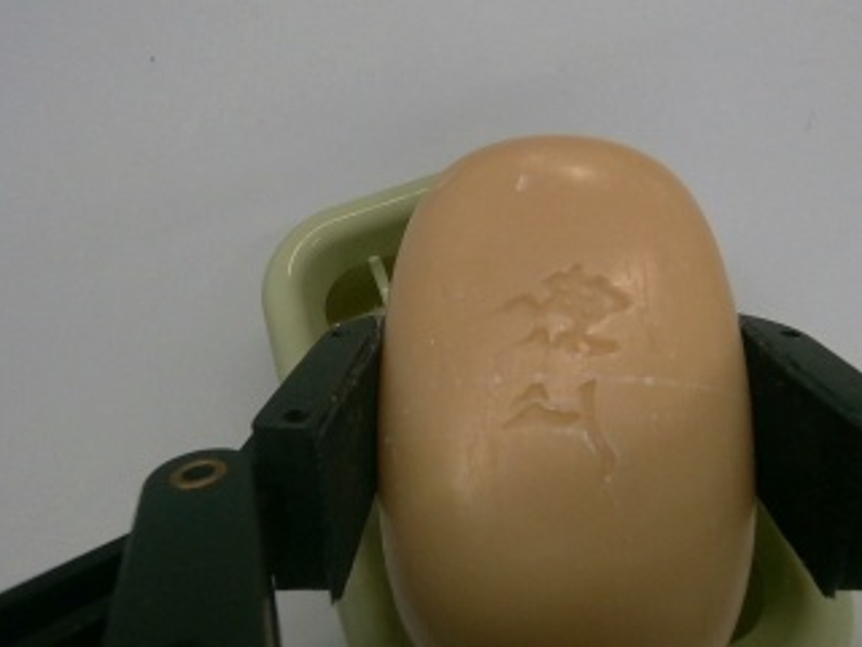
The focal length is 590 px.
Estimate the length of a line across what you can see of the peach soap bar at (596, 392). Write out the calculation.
Real size ~ 5.2 cm
Opposite edges: (383, 392), (747, 392)
Apparent size = 747 - 383 = 364 px
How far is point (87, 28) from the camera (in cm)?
20.4
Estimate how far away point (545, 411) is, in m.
0.07
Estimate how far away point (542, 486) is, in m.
0.07
